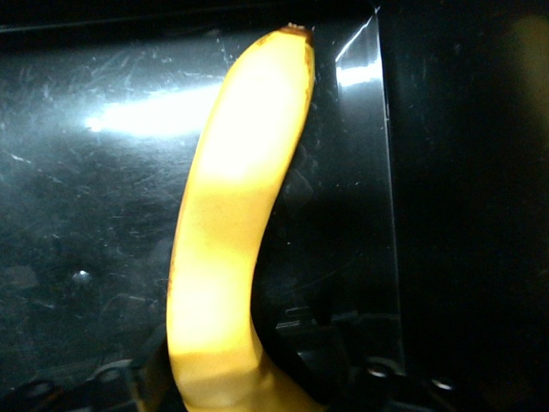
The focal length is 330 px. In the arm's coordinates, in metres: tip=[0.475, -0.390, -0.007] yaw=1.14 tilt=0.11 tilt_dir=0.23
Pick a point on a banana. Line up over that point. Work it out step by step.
Banana: pixel (224, 371)
Going straight down, the gripper lands at: (256, 335)
Offset right in the picture ≈ -0.012 m
Offset up in the picture ≈ 0.010 m (as if seen from straight overhead; perspective puts the point's pixel below the landing spot)
Picture right, in the arm's axes = (cos(yaw), sin(yaw)) = (cos(1.14), sin(1.14)) = (0.418, 0.909)
Picture up, in the arm's axes = (-sin(yaw), cos(yaw)) = (-0.909, 0.418)
Move = offset right * picture right + offset up * picture up = -0.012 * (0.418, 0.909) + 0.010 * (-0.909, 0.418) = (-0.014, -0.007) m
Goal = tip + move = (0.475, -0.390) + (-0.014, -0.007) = (0.461, -0.397) m
Distance to move = sqrt((-0.014)^2 + (-0.007)^2) = 0.016 m
Lined up before moving (within 0.02 m)? 0.016 < 0.02, so yes
